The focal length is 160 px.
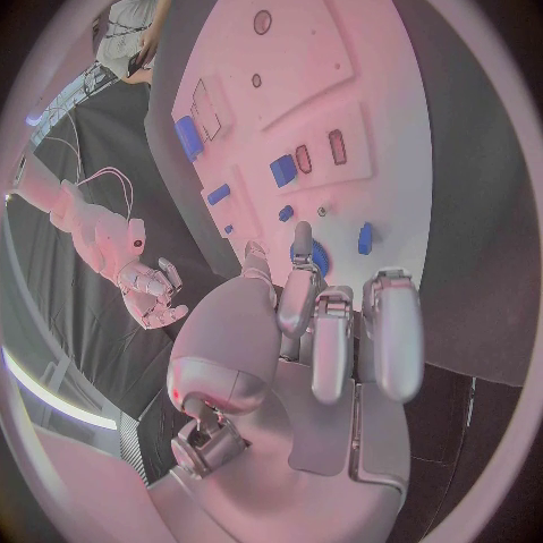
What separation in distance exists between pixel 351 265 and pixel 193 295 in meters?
1.077

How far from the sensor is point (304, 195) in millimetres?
173

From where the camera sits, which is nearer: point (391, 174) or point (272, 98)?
point (391, 174)

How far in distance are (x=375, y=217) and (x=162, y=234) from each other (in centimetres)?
107.0

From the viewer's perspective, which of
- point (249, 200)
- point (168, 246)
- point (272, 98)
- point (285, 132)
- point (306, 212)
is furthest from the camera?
point (168, 246)

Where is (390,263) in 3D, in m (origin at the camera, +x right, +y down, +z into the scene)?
(0.130, -0.007, 0.139)

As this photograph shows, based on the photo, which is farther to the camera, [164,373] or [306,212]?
[164,373]

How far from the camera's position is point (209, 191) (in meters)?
0.289

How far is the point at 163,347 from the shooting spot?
2.996 feet

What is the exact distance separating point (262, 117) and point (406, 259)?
0.646 feet

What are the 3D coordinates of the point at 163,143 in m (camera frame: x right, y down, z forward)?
(-0.341, -0.324, 0.354)

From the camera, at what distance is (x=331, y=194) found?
0.489 ft

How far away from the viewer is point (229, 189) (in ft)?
0.790

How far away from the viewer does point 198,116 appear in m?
0.184

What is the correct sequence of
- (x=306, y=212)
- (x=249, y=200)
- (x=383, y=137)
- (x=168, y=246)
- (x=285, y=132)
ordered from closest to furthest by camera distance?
(x=383, y=137) → (x=285, y=132) → (x=306, y=212) → (x=249, y=200) → (x=168, y=246)

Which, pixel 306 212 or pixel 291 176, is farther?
pixel 306 212

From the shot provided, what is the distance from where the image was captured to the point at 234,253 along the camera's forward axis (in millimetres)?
418

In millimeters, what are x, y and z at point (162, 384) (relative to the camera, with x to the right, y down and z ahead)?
(-847, 703, 898)

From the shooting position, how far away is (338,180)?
0.424 feet

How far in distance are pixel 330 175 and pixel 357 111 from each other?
54 millimetres

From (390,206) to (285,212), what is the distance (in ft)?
0.402

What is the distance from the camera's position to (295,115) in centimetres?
12.3

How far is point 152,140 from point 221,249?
0.451 meters
